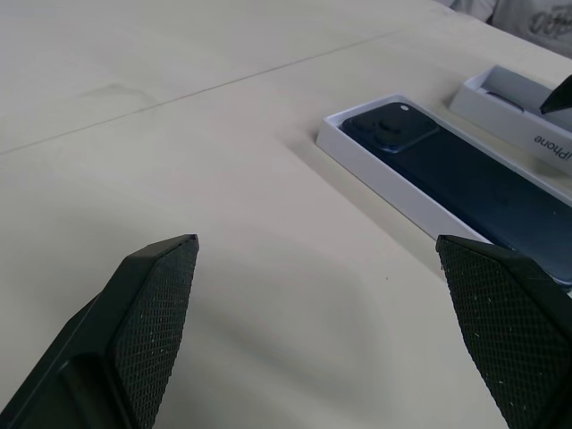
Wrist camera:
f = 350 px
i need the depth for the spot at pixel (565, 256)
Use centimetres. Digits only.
18.2
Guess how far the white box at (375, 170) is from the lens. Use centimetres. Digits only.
21.4
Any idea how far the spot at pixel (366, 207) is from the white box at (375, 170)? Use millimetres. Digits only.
24
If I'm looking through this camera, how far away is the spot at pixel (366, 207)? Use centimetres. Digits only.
21.7
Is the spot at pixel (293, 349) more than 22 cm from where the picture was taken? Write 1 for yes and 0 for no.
0
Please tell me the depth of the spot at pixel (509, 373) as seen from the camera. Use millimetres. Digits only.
69
